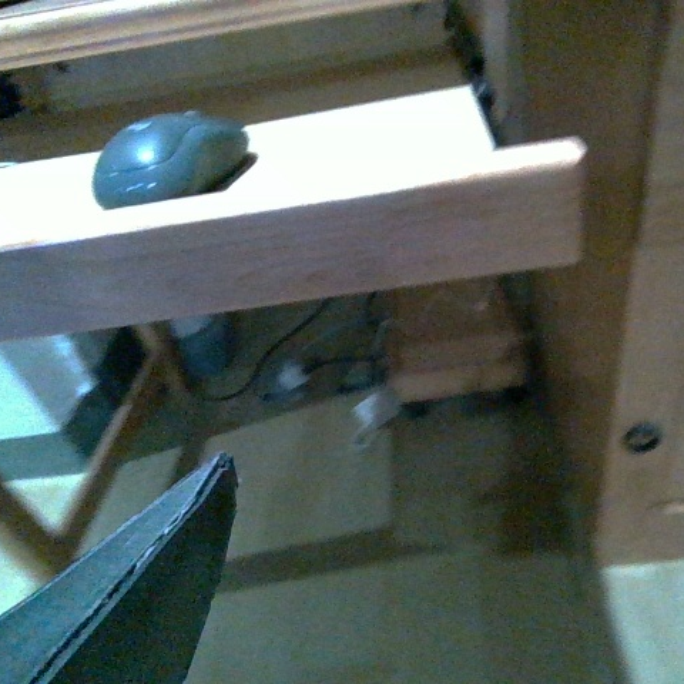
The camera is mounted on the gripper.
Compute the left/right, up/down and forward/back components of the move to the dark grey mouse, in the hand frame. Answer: 126 mm to the left, 15 mm up and 200 mm forward, relative to the hand.
